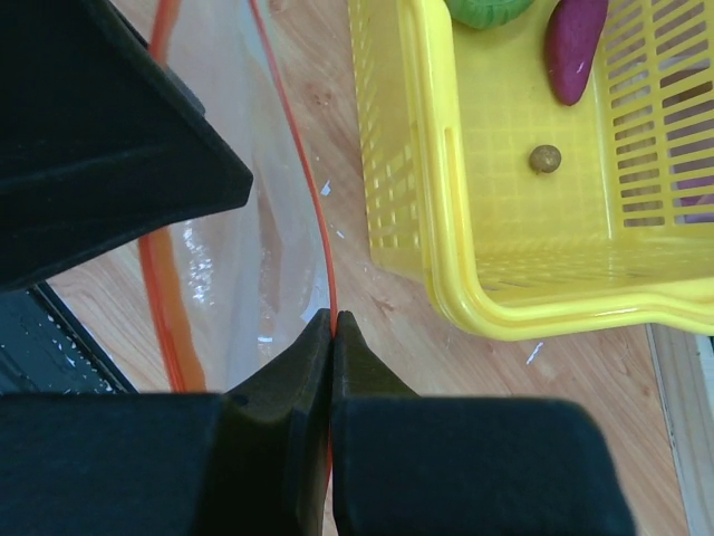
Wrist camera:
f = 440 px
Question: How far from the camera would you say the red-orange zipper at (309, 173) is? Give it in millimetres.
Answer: 382 millimetres

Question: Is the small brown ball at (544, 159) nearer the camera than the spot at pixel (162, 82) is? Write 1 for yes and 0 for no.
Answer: 0

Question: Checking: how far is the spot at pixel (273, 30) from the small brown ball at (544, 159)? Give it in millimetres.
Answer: 271 millimetres

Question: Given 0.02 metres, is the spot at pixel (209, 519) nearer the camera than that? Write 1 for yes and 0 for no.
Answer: 0

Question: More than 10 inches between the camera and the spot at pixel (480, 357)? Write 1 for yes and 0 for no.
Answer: 1

